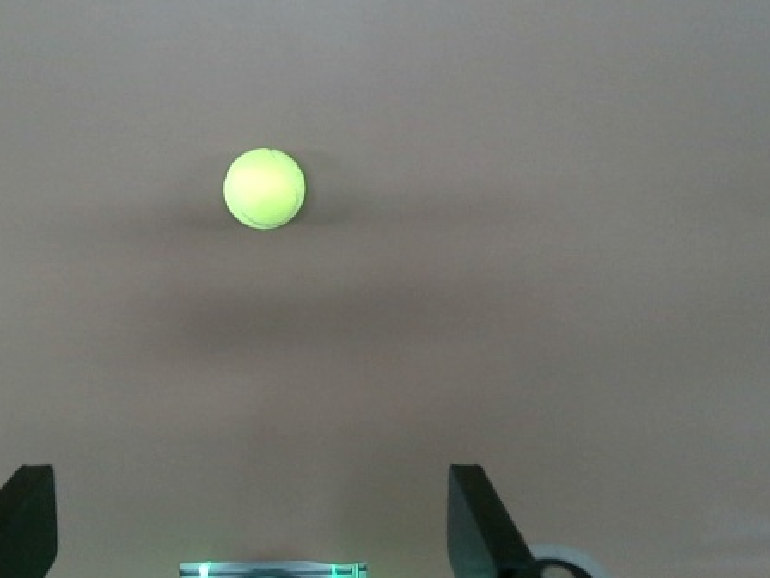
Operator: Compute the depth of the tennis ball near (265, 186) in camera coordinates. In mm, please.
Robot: Approx. 524 mm.
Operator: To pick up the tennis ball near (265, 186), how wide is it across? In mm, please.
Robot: Approx. 68 mm.
